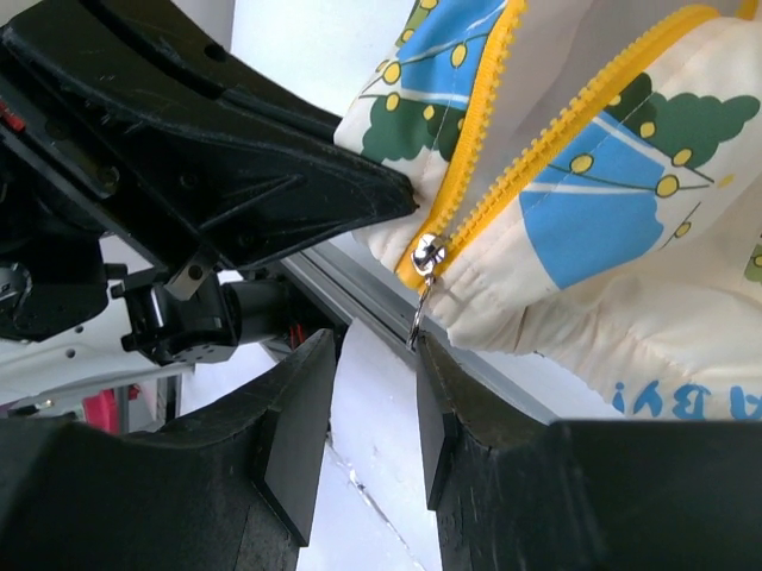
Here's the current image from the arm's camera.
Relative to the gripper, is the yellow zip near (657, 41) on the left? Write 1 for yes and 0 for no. 0
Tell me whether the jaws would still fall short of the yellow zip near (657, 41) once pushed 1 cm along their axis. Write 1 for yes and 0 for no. 1
